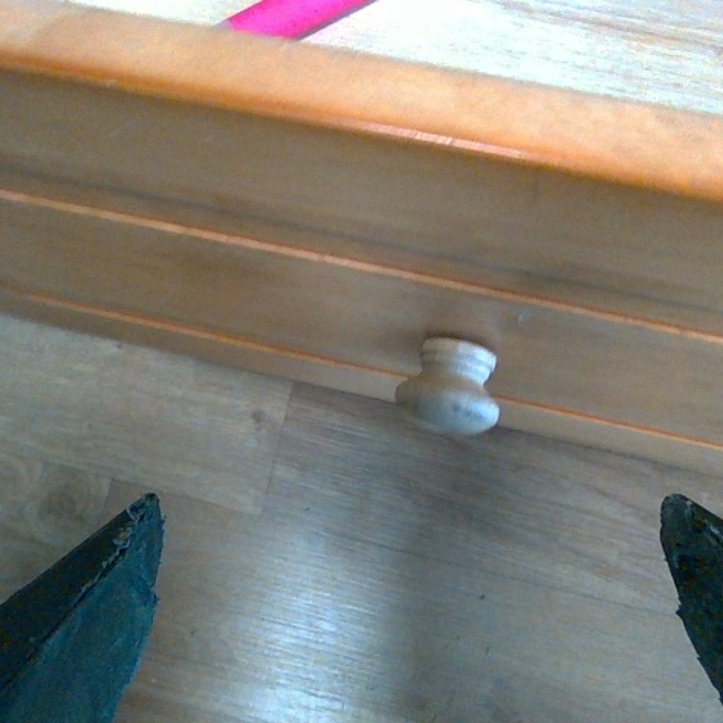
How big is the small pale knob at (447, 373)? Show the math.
True span ≈ 2.2 cm
Opposite edges: (447, 338), (447, 433)
Apparent span = 433 - 338 = 95 px
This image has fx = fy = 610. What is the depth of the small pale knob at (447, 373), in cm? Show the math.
Distance from the camera = focal length · true span / apparent span = 610 · 2.2 / 95 = 14.1 cm
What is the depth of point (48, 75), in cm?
8.7
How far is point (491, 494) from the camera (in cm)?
45.8
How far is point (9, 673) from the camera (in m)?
0.064
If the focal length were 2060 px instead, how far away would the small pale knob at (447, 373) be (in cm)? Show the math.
Distance from the camera = focal length · true span / apparent span = 2060 · 2.2 / 95 = 47.7 cm
